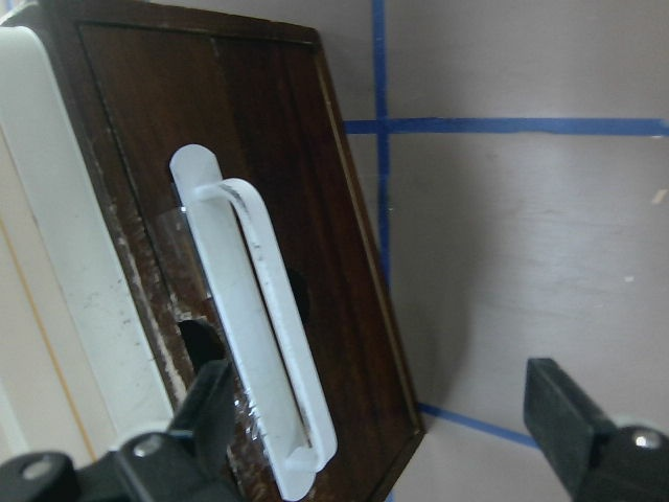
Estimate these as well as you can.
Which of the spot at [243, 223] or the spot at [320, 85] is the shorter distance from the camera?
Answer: The spot at [243, 223].
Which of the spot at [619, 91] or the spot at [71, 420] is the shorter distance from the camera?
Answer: The spot at [71, 420].
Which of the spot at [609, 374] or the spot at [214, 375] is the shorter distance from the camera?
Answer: The spot at [214, 375].
